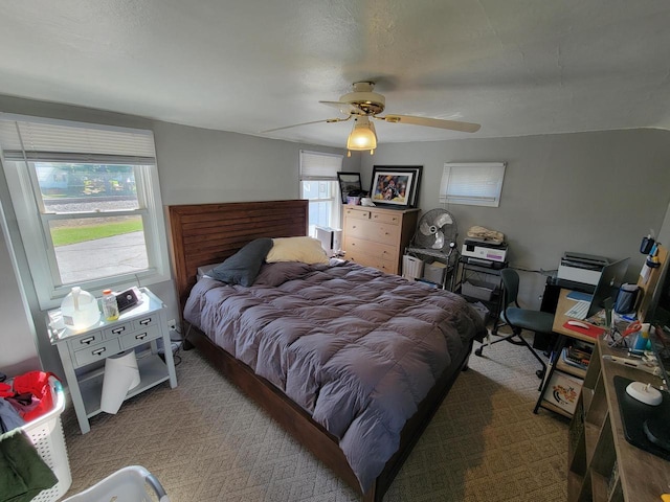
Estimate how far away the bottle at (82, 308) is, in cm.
177.8
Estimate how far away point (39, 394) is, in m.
1.49
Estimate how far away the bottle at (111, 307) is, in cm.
187.7
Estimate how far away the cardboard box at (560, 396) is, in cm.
191.4
